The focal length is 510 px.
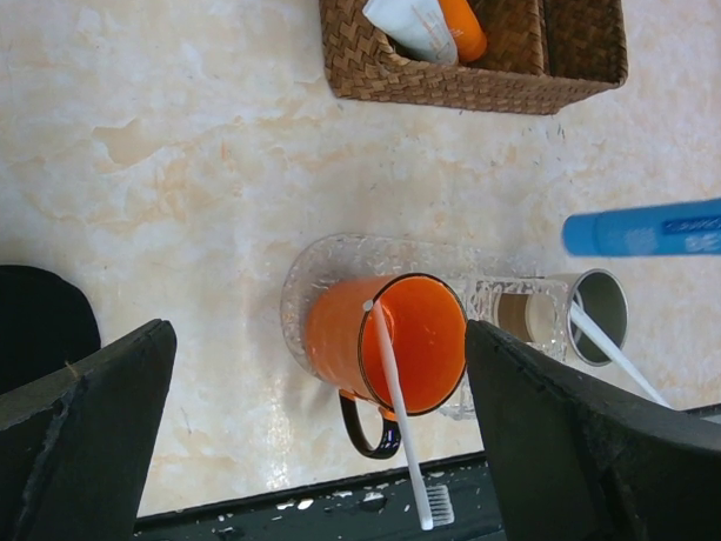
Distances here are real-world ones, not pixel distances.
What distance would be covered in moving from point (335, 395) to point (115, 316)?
173mm

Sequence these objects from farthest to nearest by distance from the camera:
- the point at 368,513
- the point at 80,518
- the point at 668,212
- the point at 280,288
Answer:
1. the point at 368,513
2. the point at 280,288
3. the point at 668,212
4. the point at 80,518

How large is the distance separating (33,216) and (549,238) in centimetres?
45.4

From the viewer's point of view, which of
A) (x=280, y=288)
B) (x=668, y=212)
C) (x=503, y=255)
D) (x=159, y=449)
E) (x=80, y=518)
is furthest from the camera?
(x=503, y=255)

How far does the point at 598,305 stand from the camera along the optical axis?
0.452 metres

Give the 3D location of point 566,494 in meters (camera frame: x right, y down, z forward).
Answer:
(0.036, 0.039, 0.092)

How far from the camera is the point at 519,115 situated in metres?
0.510

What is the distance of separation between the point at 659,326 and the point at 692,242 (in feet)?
1.263

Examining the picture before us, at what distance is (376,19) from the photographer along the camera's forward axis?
30.6 cm

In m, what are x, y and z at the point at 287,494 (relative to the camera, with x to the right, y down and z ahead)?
(-0.055, 0.166, 0.373)

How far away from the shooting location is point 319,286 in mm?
389

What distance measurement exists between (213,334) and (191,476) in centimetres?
9.7

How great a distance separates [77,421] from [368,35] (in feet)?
1.050

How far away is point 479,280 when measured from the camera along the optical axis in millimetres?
474

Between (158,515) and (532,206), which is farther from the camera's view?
(532,206)

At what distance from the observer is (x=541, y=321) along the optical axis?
42.2 cm

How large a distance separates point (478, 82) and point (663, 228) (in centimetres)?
17.6

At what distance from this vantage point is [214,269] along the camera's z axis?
346mm

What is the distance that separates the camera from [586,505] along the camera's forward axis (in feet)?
0.281

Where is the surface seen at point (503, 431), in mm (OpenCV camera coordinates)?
(33, 37, 121)

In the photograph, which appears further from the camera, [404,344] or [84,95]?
[404,344]

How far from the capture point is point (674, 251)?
0.297 metres

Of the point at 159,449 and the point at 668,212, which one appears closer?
the point at 668,212
